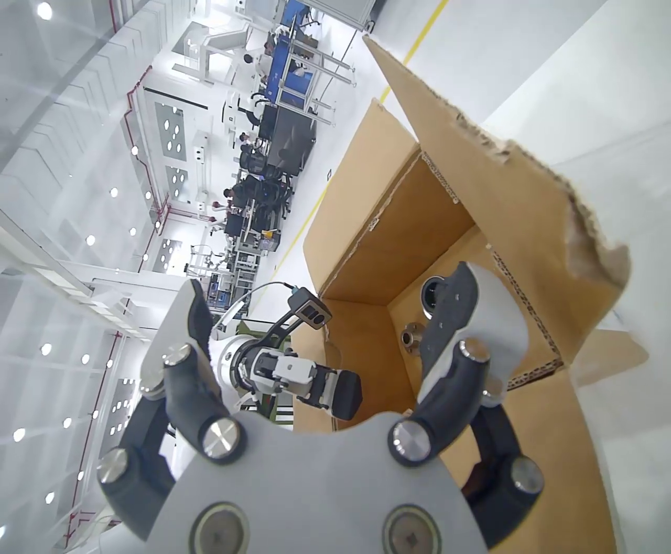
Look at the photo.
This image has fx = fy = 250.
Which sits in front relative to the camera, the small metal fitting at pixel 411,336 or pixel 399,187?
pixel 399,187
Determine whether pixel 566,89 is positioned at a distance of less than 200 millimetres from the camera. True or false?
False
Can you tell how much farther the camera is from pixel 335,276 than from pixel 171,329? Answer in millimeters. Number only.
316
